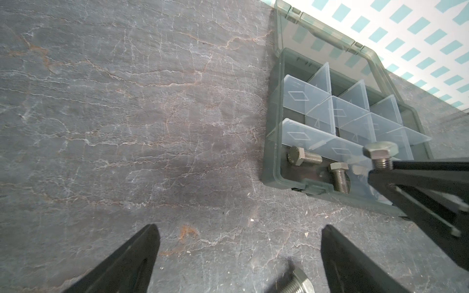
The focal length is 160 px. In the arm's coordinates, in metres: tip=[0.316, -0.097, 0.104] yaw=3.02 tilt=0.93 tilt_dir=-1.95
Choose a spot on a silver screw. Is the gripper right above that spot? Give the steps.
Silver screw: pixel (295, 282)
Where the gripper would land: (207, 228)
Offset right in the image ≈ 0.094 m
Offset up in the image ≈ -0.049 m
Image right, in the arm's axes = (cos(yaw), sin(yaw)) = (cos(3.02), sin(3.02)) = (-0.993, 0.121)
Image up, in the arm's axes = (-sin(yaw), cos(yaw)) = (-0.121, -0.993)
Move = offset right · image right + offset up · image up = 0.094 · (-0.993, 0.121) + (-0.049) · (-0.121, -0.993) = (-0.087, 0.060) m
Target = tip + move = (0.316, -0.097) + (-0.087, 0.060) = (0.229, -0.037) m
Length of the move = √((-0.087)² + 0.060²) = 0.106 m
Lined up (within 0.02 m)? 0.106 ≥ 0.02, so no
